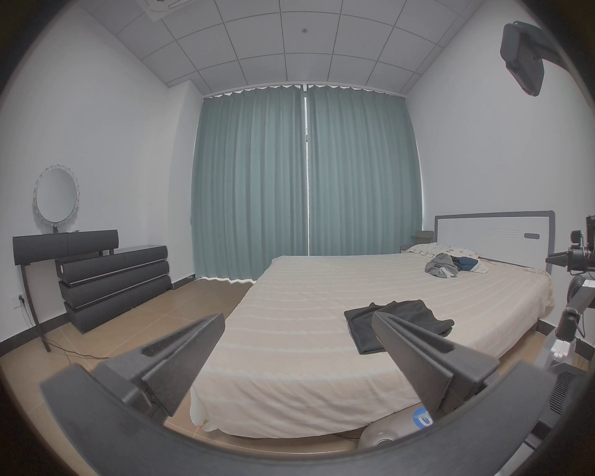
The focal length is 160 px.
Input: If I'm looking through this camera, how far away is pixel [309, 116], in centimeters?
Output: Estimated at 188.8 cm.
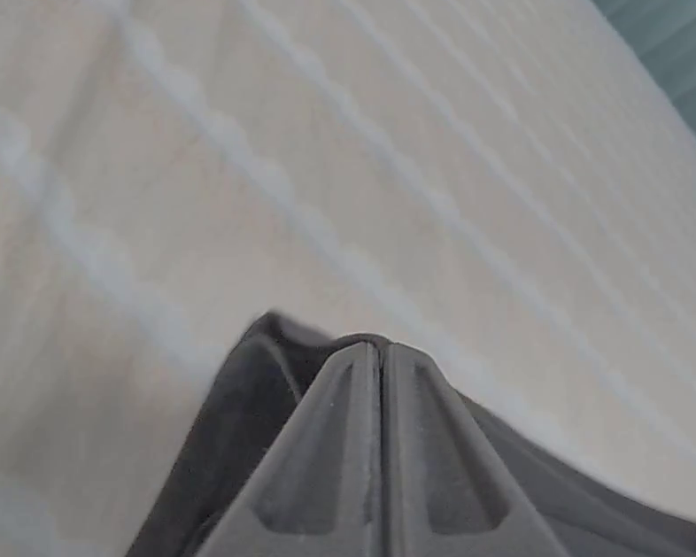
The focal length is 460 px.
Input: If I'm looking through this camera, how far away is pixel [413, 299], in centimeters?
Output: Estimated at 22.9 cm.
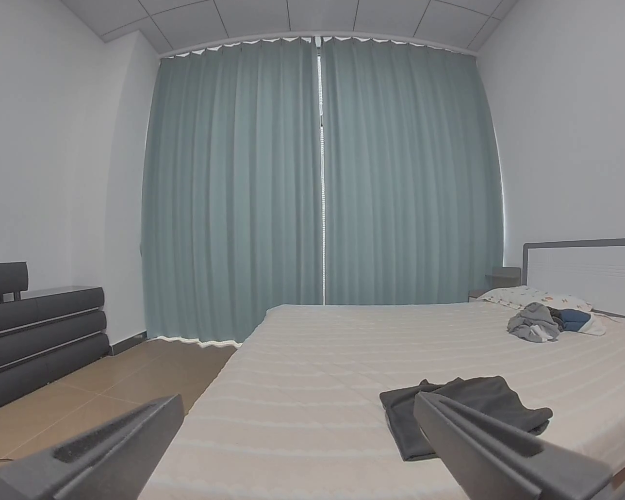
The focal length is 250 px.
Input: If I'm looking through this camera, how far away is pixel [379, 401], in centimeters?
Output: Estimated at 47.7 cm.
